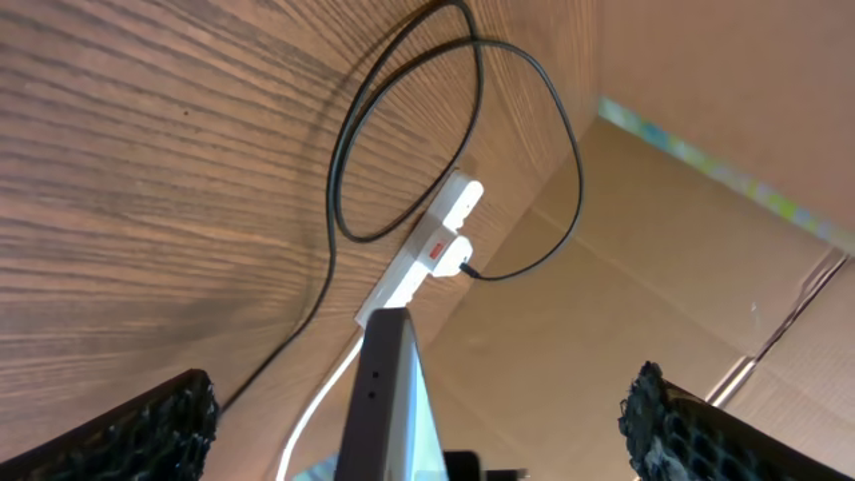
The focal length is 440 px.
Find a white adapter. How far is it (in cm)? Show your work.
Position in the image: (434, 251)
Opposite edges: (405, 243), (450, 274)
Apparent span = sqrt((450 - 405)**2 + (274 - 243)**2) = 55 px
True span ~ 5.9 cm
Depth = focal length * true span / apparent span = 440 * 5.9 / 55 = 47.2 cm
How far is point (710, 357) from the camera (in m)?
0.696
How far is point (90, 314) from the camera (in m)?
0.218
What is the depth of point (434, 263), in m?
0.443
